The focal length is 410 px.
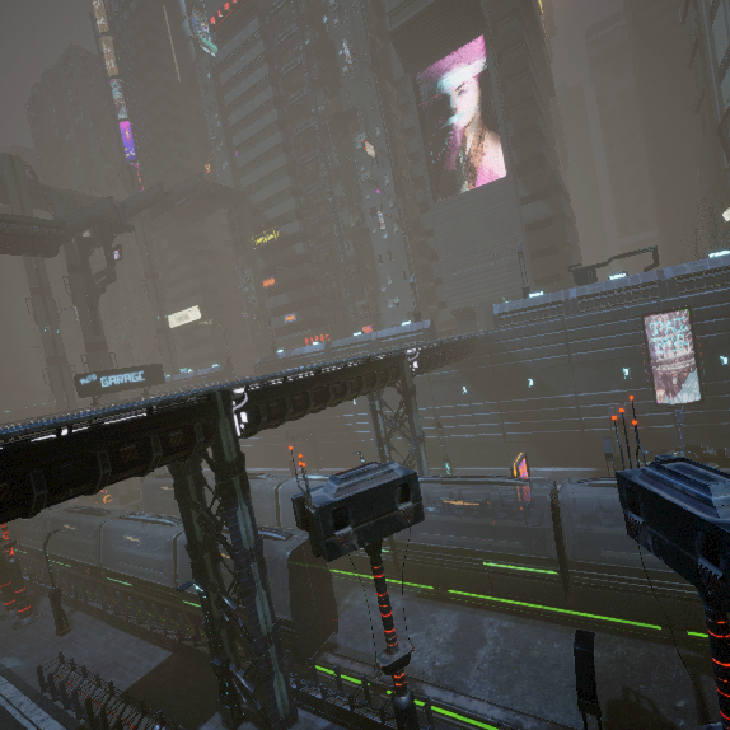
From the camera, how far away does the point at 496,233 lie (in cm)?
4398

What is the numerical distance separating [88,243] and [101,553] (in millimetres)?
37092

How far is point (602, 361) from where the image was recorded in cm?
3076

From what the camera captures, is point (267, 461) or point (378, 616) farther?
point (267, 461)

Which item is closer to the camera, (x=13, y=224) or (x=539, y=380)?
(x=539, y=380)

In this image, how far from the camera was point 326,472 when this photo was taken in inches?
1758

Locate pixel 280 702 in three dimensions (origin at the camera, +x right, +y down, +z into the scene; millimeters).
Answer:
(-2882, 11531, 13626)

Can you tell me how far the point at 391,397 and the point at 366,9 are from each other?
1928 inches

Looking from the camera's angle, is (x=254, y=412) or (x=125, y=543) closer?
(x=254, y=412)

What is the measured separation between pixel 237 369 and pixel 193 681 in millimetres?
62008

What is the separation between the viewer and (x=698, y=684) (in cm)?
1389

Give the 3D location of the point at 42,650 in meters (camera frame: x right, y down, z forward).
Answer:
(-17.10, 15.18, 21.18)

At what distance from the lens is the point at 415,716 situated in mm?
9665

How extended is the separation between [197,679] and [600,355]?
31543 millimetres

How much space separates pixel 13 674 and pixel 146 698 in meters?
9.04

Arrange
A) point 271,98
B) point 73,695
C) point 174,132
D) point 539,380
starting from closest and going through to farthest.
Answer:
point 73,695 → point 539,380 → point 271,98 → point 174,132

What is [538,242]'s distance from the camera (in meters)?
44.7

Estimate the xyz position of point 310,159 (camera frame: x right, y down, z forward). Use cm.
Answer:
(-720, -2729, 5477)

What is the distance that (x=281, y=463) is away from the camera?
50.4 meters

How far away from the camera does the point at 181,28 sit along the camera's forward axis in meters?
71.3

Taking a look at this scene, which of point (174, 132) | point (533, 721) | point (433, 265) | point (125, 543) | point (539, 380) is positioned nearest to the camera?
point (533, 721)

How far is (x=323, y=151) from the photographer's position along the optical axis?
53.3m

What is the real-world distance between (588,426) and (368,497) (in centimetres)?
2839
